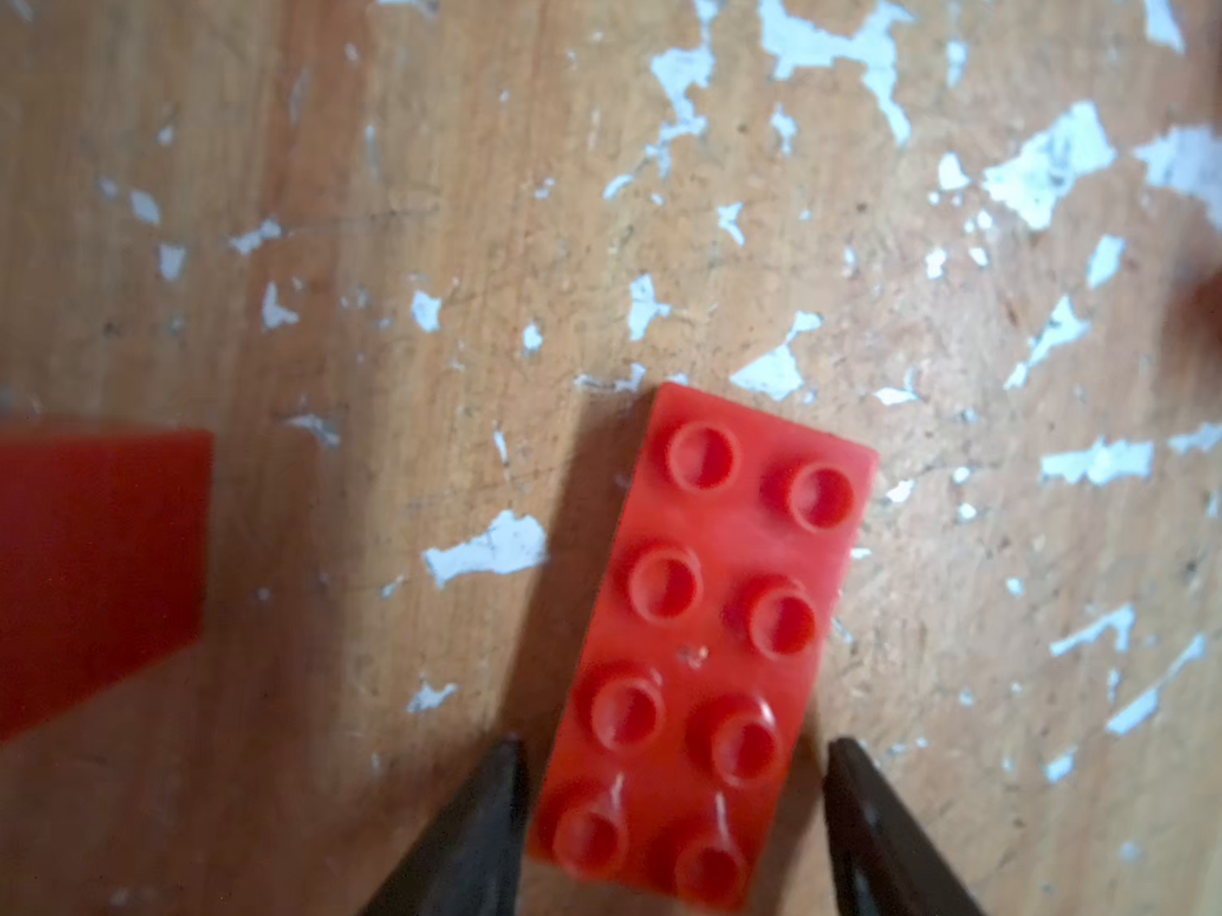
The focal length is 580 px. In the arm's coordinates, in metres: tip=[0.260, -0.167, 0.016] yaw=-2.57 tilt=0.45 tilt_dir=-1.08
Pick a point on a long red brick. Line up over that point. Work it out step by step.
Long red brick: pixel (705, 646)
Going straight down, the gripper lands at: (672, 768)
Offset right in the picture ≈ 0.005 m
Offset up in the picture ≈ 0.022 m
Picture right, in the arm's axes = (cos(yaw), sin(yaw)) = (cos(-2.57), sin(-2.57)) = (-0.841, -0.541)
Picture up, in the arm's axes = (-sin(yaw), cos(yaw)) = (0.541, -0.841)
Move = offset right × picture right + offset up × picture up = 0.005 × (-0.841, -0.541) + 0.022 × (0.541, -0.841) = (0.008, -0.021) m
Goal = tip + move = (0.260, -0.167) + (0.008, -0.021) = (0.268, -0.188) m
Distance to move = √(0.008² + (-0.021)²) = 0.022 m
Lined up before the move (within 0.02 m)? 0.022 ≥ 0.02, so no
